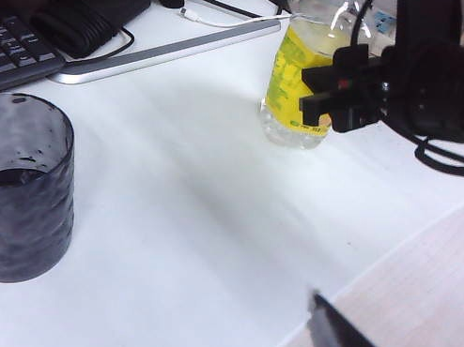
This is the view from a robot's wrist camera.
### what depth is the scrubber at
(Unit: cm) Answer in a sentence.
This image doesn't seem to have a scrubber in it.

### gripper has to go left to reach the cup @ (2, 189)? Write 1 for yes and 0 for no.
1

